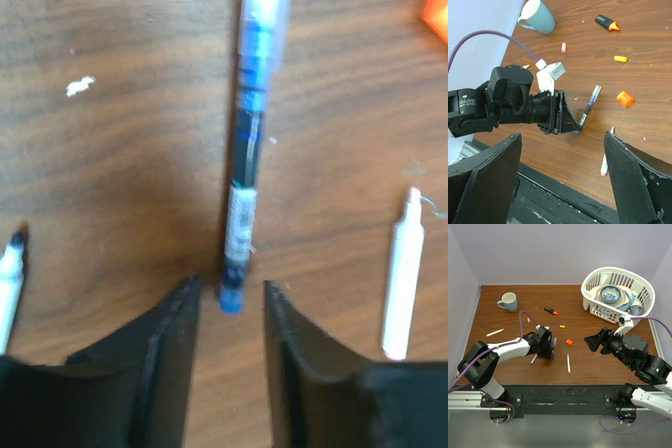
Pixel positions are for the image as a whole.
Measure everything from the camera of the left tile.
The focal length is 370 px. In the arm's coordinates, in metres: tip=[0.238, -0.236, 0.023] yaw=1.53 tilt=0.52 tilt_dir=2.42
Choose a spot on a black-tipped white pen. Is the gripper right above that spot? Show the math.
Black-tipped white pen: at (2, 298)
Going straight down, the gripper lands at: (228, 283)
Gap right in the image ≈ -0.080 m
Gap up in the image ≈ 0.011 m, ignoring height (the point only appears below the landing spot because of the viewpoint)
Image right, in the arm's axes = (cos(yaw), sin(yaw)) = (cos(1.53), sin(1.53)) = (0.041, 0.999)
Image up, in the arm's axes = (-sin(yaw), cos(yaw)) = (-0.999, 0.041)
Move = gap right * image right + gap up * image up = -0.080 * (0.041, 0.999) + 0.011 * (-0.999, 0.041) = (-0.014, -0.079) m
New position = tip + move = (0.238, -0.236) + (-0.014, -0.079) = (0.224, -0.315) m
Distance to move = sqrt((-0.014)^2 + (-0.079)^2) = 0.080 m
Lined up (within 0.02 m)? 0.080 >= 0.02, so no
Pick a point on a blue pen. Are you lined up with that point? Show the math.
Blue pen: at (244, 157)
Going straight down, the gripper lands at: (228, 283)
Gap right in the image ≈ 0.007 m
Gap up in the image ≈ 0.052 m
Image right, in the arm's axes = (cos(yaw), sin(yaw)) = (cos(1.53), sin(1.53)) = (0.041, 0.999)
Image up, in the arm's axes = (-sin(yaw), cos(yaw)) = (-0.999, 0.041)
Move = gap right * image right + gap up * image up = 0.007 * (0.041, 0.999) + 0.052 * (-0.999, 0.041) = (-0.052, 0.009) m
New position = tip + move = (0.238, -0.236) + (-0.052, 0.009) = (0.186, -0.227) m
Distance to move = sqrt((-0.052)^2 + 0.009^2) = 0.053 m
Lined up (within 0.02 m)? 0.053 >= 0.02, so no
